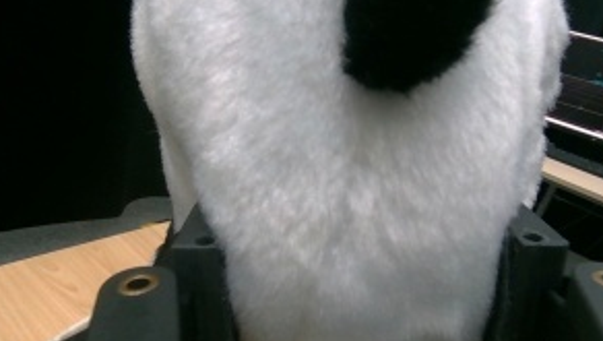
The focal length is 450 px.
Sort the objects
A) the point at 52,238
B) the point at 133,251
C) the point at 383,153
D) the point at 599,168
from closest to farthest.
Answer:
1. the point at 383,153
2. the point at 133,251
3. the point at 52,238
4. the point at 599,168

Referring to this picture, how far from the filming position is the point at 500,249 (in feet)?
0.24

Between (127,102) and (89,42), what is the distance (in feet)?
0.79

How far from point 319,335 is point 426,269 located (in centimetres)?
2.0

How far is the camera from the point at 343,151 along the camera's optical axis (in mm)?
65

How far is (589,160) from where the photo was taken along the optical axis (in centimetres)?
169.0

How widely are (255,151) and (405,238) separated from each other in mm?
26

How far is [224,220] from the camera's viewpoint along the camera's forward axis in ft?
0.23

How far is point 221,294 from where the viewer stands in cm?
7.1

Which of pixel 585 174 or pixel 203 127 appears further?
pixel 585 174

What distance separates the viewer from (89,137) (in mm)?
1497

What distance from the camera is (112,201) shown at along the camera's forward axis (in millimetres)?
1658

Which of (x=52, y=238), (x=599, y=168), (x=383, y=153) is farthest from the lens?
(x=599, y=168)

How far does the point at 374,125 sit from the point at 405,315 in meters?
0.03

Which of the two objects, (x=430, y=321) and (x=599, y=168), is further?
(x=599, y=168)

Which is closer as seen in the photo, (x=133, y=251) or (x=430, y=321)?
(x=430, y=321)

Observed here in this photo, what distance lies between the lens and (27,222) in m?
1.42

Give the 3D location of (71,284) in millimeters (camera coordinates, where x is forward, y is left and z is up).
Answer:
(562, 286, -141)

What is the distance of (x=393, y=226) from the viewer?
6.5 cm

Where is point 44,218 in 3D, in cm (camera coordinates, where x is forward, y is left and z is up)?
(146.5, 83.2, -15.4)

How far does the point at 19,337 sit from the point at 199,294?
1.686ft

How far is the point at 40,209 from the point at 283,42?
162.0 cm

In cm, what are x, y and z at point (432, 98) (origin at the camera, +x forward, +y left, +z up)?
(6.4, -1.9, 1.0)
